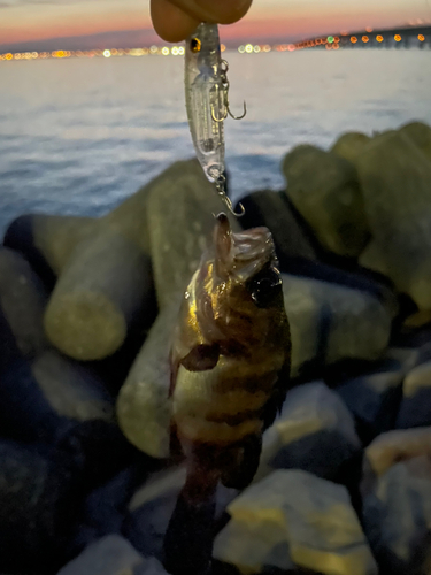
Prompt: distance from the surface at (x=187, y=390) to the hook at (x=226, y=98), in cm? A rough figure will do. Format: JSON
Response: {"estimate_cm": 10}

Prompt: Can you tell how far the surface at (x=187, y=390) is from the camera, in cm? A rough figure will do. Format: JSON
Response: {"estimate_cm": 25}

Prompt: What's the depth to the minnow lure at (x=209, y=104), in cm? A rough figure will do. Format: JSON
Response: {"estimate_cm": 22}

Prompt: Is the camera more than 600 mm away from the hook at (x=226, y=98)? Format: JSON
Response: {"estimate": false}

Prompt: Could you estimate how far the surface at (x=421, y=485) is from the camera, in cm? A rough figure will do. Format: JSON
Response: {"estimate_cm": 34}

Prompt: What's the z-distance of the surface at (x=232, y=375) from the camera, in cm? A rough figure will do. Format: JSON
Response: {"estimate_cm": 24}

